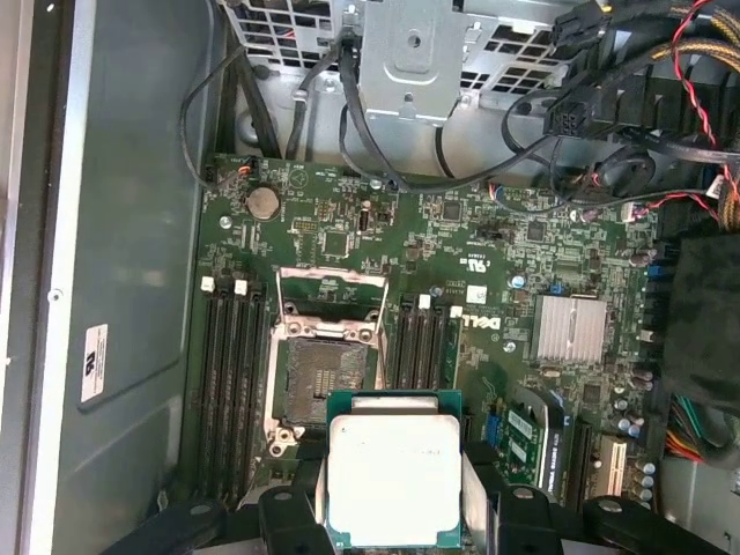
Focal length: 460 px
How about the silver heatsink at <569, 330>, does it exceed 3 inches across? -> no
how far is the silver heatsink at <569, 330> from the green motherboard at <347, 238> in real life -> approximately 6.3 inches
